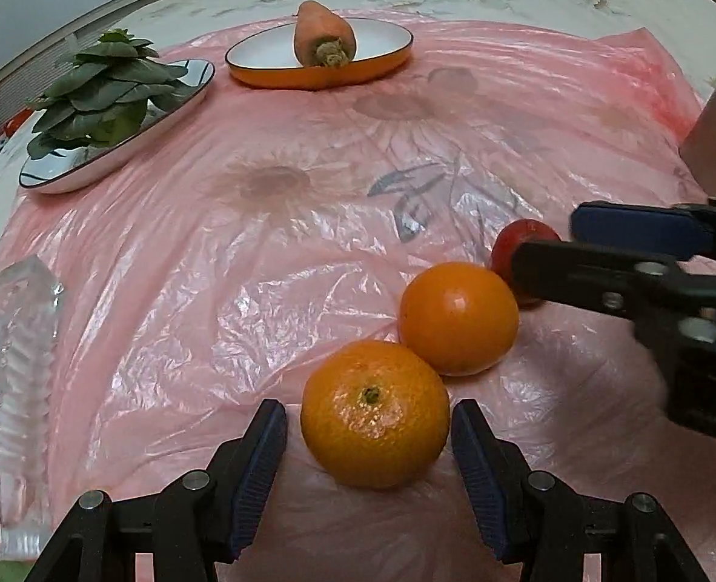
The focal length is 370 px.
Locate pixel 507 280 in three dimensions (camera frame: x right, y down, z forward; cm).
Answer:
(5.5, -0.4, 12.9)

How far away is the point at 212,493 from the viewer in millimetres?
69

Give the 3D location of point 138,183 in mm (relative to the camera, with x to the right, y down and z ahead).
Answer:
(-127, -64, 182)

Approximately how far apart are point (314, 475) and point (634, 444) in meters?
0.115

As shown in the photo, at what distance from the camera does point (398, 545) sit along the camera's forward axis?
0.289 ft

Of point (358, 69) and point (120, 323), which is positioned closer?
point (120, 323)

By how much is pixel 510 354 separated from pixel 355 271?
67mm

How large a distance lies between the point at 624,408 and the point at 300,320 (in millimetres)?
126

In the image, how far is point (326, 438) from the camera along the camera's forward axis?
3.62 inches

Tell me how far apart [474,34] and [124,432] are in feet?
1.435

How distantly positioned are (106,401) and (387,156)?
17.2cm

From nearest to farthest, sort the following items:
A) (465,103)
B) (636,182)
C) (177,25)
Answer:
1. (636,182)
2. (465,103)
3. (177,25)

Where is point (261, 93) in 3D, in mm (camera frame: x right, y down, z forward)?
(-73, -150, 248)

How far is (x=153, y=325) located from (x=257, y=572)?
0.097 m

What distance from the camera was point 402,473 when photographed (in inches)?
3.59

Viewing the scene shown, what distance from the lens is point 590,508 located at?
0.062m

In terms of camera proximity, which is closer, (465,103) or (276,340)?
(276,340)

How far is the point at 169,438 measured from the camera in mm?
106

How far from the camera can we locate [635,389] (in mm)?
112

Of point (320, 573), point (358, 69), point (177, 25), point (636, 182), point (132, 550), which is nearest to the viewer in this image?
point (132, 550)

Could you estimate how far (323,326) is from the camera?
12.7 centimetres

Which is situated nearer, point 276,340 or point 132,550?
point 132,550

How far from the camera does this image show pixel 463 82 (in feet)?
0.824
